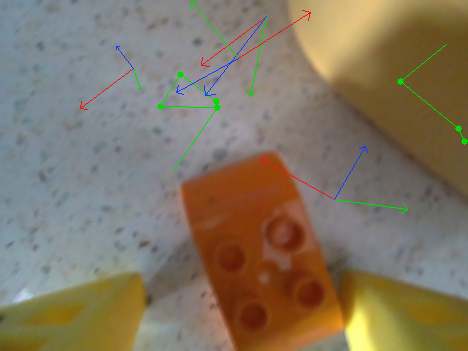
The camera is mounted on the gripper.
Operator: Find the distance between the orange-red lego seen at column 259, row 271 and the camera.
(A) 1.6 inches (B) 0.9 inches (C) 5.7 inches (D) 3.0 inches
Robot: (D) 3.0 inches
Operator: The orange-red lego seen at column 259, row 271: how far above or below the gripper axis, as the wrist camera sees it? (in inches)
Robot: Up: 0.6 inches
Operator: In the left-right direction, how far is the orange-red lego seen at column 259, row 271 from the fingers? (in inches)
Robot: Right: 0.2 inches
